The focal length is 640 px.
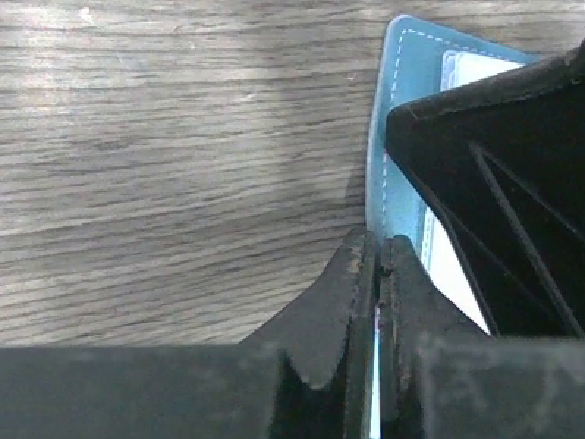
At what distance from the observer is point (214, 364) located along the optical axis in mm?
36

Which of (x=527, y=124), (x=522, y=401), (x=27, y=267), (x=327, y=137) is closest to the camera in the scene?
(x=522, y=401)

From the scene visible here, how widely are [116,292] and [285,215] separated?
0.126 feet

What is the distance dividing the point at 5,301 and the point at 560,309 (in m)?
0.10

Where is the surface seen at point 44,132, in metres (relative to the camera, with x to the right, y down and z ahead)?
(-0.044, -0.016, 0.121)

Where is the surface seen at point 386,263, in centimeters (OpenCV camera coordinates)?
(1.8, 0.8, 12.0)

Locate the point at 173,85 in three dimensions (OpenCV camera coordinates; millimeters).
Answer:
(-23, -27, 129)

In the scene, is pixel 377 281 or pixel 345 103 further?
pixel 345 103

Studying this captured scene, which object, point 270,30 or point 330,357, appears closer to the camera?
point 330,357

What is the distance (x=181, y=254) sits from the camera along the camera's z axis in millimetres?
136

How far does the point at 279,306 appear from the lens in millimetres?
148

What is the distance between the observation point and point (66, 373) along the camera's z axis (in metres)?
0.04

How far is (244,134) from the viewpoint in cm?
13.7

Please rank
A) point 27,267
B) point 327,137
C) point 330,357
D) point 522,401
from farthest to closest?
point 327,137 → point 27,267 → point 330,357 → point 522,401

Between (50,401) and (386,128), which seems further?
(386,128)

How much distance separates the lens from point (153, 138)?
5.09 inches

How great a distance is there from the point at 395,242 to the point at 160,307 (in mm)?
50

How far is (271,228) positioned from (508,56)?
80 mm

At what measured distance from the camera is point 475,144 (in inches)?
4.50

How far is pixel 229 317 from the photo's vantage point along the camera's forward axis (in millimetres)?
143

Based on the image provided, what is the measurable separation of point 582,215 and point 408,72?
2.62 inches

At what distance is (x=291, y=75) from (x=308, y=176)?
0.02 metres

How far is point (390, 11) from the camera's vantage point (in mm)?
148
